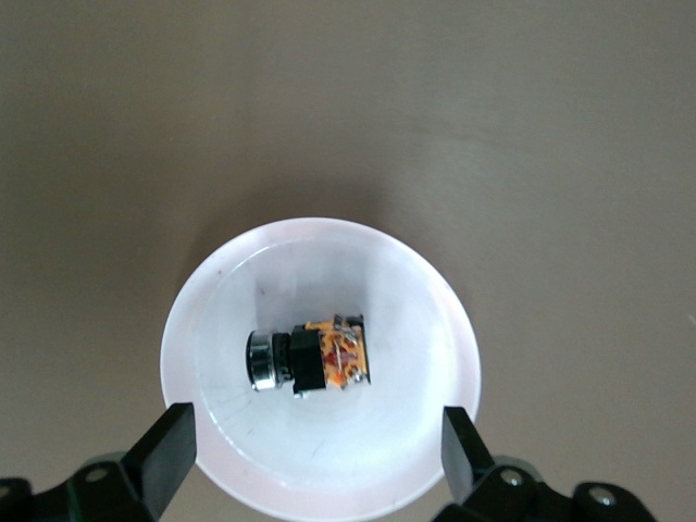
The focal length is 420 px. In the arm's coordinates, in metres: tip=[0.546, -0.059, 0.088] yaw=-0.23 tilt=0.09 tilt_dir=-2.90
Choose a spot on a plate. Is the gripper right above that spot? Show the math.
Plate: at (326, 266)
Going straight down, the gripper lands at: (338, 354)
Offset right in the image ≈ -0.009 m
Offset up in the image ≈ 0.044 m
Image right, in the arm's axes = (cos(yaw), sin(yaw)) = (cos(-0.23), sin(-0.23)) = (0.974, -0.228)
Image up, in the arm's axes = (-sin(yaw), cos(yaw)) = (0.228, 0.974)
Move = offset right × image right + offset up × image up = -0.009 × (0.974, -0.228) + 0.044 × (0.228, 0.974) = (0.001, 0.045) m
Target = tip + move = (0.546, -0.059) + (0.001, 0.045) = (0.547, -0.014) m
Length of the move = √(0.001² + 0.045²) = 0.045 m
Lined up (within 0.02 m)? 0.045 ≥ 0.02, so no
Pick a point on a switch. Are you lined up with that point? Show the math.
Switch: at (322, 358)
Going straight down, the gripper lands at: (338, 354)
Offset right in the image ≈ -0.009 m
Offset up in the image ≈ -0.002 m
Image right, in the arm's axes = (cos(yaw), sin(yaw)) = (cos(-0.23), sin(-0.23)) = (0.974, -0.228)
Image up, in the arm's axes = (-sin(yaw), cos(yaw)) = (0.228, 0.974)
Move = offset right × image right + offset up × image up = -0.009 × (0.974, -0.228) + (-0.002) × (0.228, 0.974) = (-0.009, 0.000) m
Target = tip + move = (0.546, -0.059) + (-0.009, 0.000) = (0.537, -0.059) m
Length of the move = √((-0.009)² + 0.000²) = 0.009 m
Lined up (within 0.02 m)? 0.009 < 0.02, so yes
